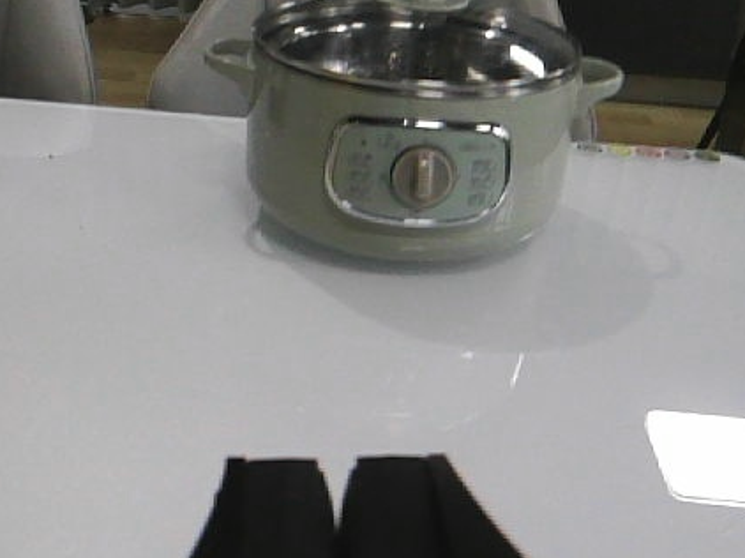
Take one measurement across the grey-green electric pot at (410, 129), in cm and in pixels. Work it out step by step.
True size: about 17.5 cm
Edges: (410, 258), (416, 9)
Apparent size = sqrt((416 - 410)^2 + (258 - 9)^2) = 249 px
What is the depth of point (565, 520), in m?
0.414
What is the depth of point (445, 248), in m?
0.587
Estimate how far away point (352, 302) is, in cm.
57.8
